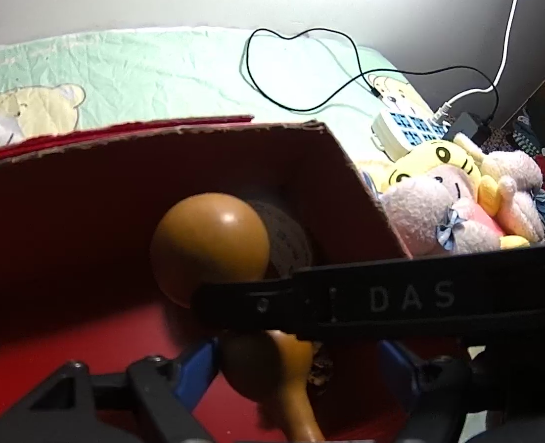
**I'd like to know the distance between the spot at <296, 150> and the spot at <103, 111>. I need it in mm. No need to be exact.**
246

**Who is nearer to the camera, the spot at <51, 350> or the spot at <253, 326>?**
spot at <253, 326>

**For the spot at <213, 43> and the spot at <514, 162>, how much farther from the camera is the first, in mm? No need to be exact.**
183

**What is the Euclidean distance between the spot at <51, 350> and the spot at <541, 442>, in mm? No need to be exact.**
270

